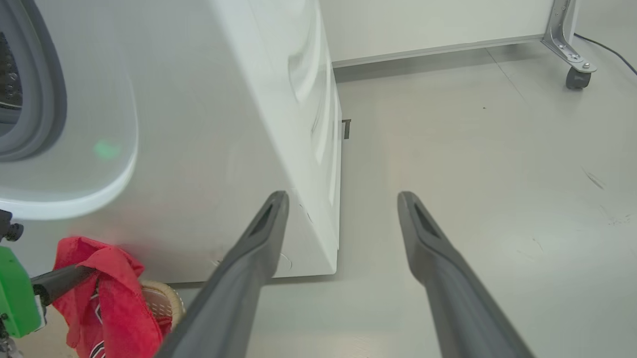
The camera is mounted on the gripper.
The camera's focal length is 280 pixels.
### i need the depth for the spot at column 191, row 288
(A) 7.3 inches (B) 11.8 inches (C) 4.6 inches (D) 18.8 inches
D

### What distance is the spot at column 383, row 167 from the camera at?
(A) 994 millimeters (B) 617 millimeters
B

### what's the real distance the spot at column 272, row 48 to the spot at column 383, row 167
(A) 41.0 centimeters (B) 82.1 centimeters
A

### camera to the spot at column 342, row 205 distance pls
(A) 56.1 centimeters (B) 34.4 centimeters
A

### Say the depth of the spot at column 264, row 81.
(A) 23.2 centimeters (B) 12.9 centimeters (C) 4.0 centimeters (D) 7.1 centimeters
A

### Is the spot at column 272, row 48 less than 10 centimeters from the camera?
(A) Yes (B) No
B

